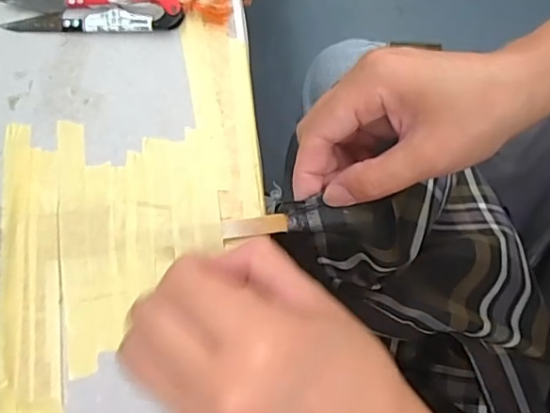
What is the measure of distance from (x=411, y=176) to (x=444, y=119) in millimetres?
30

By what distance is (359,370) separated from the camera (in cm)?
20.0

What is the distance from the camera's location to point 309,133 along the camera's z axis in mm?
256

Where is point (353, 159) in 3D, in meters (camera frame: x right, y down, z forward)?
(0.043, -0.026, 0.285)

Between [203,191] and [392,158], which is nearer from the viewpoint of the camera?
[392,158]

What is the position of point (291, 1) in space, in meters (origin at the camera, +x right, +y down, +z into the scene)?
(0.036, -0.451, 1.143)

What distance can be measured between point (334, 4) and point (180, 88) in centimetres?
98.9

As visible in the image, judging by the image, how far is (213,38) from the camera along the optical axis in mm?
303

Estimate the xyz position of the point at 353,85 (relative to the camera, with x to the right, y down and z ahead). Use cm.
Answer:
(3.6, -5.6, 24.2)

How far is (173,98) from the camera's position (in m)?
0.290

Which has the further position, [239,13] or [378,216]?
[239,13]

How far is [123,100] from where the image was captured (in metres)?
0.291

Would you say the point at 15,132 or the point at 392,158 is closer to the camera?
the point at 392,158

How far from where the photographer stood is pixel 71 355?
0.855 feet

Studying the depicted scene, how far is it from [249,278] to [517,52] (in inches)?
6.43

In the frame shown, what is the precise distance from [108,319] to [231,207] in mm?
82

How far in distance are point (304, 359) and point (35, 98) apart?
0.696 feet

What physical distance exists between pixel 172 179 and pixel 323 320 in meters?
0.119

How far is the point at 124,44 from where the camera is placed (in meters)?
0.301

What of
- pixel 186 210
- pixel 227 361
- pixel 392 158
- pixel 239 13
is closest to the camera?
pixel 227 361

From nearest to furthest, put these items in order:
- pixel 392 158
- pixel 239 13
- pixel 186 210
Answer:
1. pixel 392 158
2. pixel 186 210
3. pixel 239 13

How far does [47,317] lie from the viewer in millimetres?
263

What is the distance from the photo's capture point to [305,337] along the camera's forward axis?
0.192 metres
